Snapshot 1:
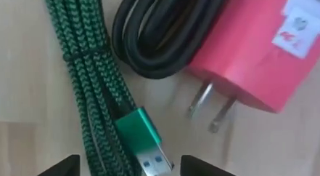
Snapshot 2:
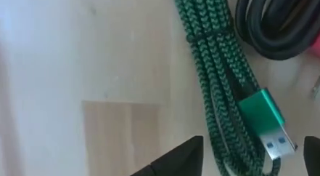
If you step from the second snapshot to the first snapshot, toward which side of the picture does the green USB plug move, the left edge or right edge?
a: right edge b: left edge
b
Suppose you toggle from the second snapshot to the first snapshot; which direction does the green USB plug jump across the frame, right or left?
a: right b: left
b
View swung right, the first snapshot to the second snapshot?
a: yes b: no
b
